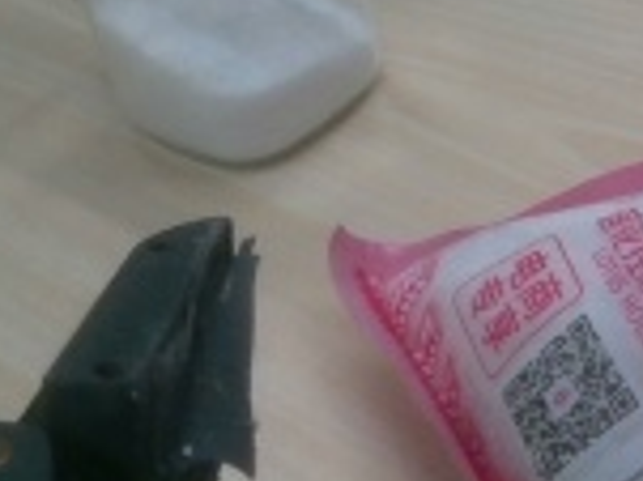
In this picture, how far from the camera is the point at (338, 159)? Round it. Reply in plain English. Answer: Its depth is about 28 centimetres.
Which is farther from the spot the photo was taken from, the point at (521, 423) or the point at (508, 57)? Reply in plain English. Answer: The more distant is the point at (508, 57).
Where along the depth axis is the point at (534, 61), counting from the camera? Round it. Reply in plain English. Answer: The point at (534, 61) sits about 30 centimetres away.
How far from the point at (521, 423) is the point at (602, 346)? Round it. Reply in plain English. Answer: 2 centimetres or so.
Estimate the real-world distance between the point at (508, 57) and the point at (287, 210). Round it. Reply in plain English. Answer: I'd say 10 centimetres.
